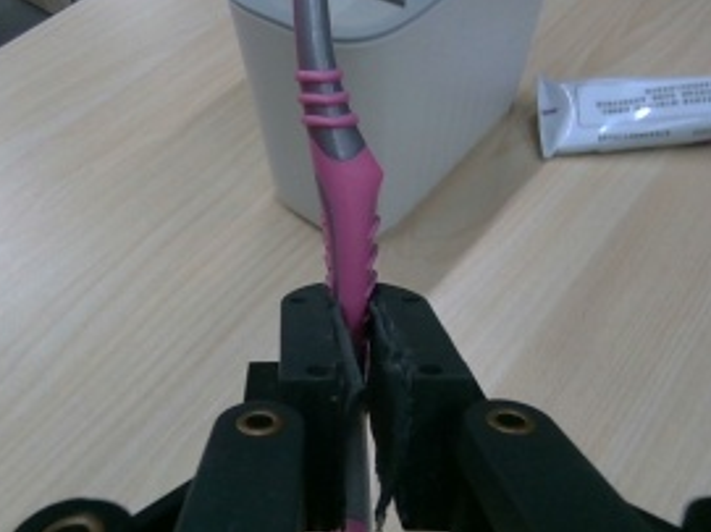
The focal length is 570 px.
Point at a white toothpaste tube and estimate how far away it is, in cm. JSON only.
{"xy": [604, 114], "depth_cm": 28.5}
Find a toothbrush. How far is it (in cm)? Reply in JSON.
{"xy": [347, 171], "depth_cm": 9.1}
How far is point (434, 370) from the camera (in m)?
0.079
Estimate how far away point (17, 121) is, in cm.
35.8
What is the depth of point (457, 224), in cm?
27.7
